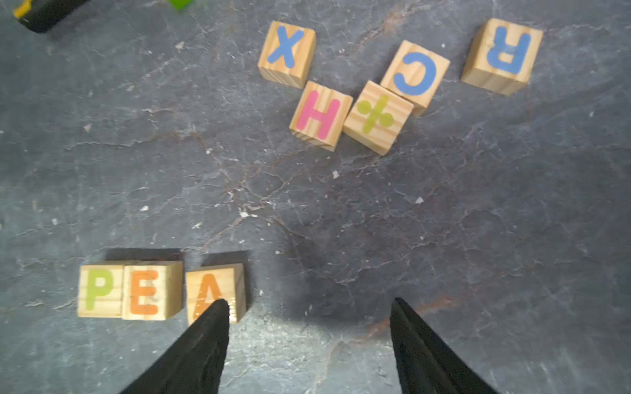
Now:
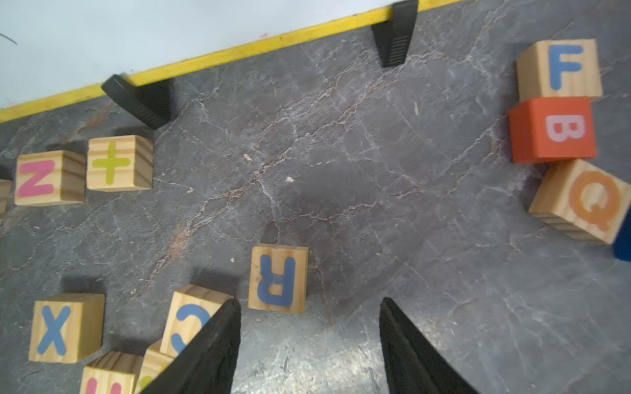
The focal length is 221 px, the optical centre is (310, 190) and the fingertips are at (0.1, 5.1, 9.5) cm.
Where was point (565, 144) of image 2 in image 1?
out of view
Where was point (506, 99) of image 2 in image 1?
out of view
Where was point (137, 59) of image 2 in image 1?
out of view
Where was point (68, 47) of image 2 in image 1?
out of view
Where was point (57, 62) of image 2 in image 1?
out of view
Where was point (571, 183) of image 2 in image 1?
out of view
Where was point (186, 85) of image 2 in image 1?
out of view
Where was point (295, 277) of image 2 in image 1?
[528, 50]
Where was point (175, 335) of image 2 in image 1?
[399, 75]
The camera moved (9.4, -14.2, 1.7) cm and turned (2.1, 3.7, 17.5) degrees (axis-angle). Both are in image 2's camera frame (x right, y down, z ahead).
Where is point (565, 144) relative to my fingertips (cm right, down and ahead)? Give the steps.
In image 1: out of view, so can't triangulate
Depth ≈ 11.2 cm
Right of the camera ≈ 13.0 cm
Down from the camera ≈ -2.2 cm
From the fingertips = (right, down, depth) − fingertips = (13.0, -2.2, 11.2) − (0.1, 5.1, 9.5) = (12.9, -7.3, 1.7) cm
Is that point where the fingertips would close? no
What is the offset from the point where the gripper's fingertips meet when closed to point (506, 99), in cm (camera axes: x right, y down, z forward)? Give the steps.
In image 1: out of view, so can't triangulate
Depth ≈ 13.1 cm
Right of the camera ≈ 11.7 cm
Down from the camera ≈ -5.0 cm
From the fingertips = (right, down, depth) − fingertips = (11.7, -5.0, 13.1) − (0.1, 5.1, 9.5) = (11.6, -10.1, 3.6) cm
Is that point where the fingertips would close? no
